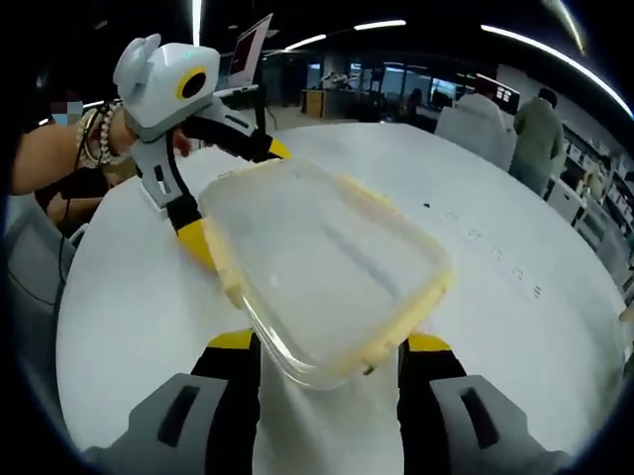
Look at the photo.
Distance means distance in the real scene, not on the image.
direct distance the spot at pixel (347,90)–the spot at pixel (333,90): 0.36 meters
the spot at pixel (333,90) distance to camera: 4.34 meters
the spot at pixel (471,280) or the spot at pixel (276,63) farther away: The spot at pixel (276,63)
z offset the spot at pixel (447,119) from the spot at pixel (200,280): 0.68 meters
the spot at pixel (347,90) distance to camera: 4.24 meters
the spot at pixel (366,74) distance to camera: 3.79 meters
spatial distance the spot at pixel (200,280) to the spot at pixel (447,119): 1.24 meters
